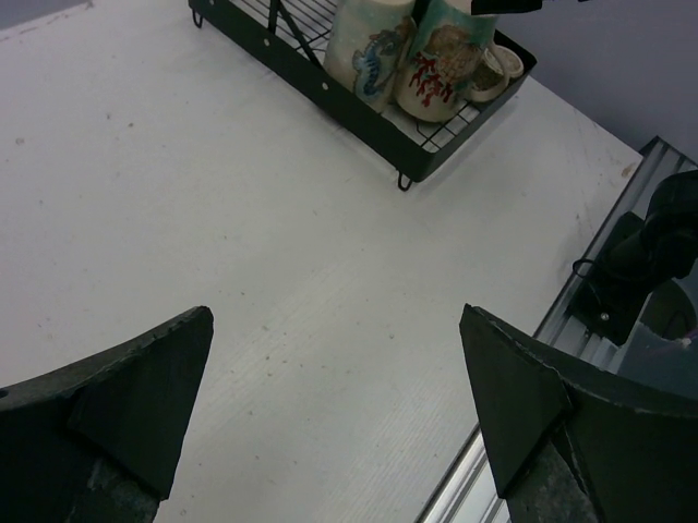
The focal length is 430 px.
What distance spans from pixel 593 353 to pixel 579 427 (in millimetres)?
449

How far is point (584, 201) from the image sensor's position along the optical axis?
1.906 feet

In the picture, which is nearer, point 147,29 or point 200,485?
point 200,485

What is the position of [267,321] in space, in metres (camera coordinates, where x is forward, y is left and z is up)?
(0.407, 0.084, -0.054)

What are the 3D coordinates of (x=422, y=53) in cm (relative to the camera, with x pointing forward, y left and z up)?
(48.0, -7.6, 24.0)

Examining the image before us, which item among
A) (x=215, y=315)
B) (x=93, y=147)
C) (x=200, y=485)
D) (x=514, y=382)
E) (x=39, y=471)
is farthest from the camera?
(x=93, y=147)

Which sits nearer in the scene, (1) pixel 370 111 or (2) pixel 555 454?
(2) pixel 555 454

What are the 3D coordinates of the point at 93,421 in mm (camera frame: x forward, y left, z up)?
(82, 52, -31)

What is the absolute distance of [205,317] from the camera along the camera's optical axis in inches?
5.61

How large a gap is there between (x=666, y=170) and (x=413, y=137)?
0.41 m

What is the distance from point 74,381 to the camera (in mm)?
83

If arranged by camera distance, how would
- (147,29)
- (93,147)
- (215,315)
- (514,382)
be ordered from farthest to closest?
(147,29) → (93,147) → (215,315) → (514,382)

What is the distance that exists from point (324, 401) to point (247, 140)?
0.31 metres

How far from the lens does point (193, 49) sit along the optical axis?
1.810 feet

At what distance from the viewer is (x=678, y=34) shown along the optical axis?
1.897ft

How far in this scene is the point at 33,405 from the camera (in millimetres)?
69

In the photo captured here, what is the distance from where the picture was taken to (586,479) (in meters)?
0.08

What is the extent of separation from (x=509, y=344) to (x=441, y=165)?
471 mm

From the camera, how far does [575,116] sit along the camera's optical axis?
667mm

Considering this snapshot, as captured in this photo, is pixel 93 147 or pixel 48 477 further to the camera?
pixel 93 147

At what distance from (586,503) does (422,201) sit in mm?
457

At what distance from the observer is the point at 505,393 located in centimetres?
11.1

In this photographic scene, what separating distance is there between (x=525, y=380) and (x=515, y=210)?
0.48 meters
